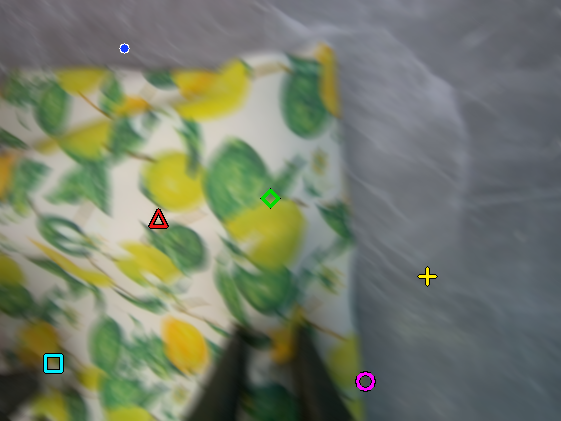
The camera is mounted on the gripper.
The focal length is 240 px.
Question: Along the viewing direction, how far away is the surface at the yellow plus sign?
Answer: 3.9 inches

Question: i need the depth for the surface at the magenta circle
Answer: 4.0 inches

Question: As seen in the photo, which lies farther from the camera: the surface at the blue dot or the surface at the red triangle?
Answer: the surface at the blue dot

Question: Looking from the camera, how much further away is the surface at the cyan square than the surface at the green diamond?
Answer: 1.7 inches

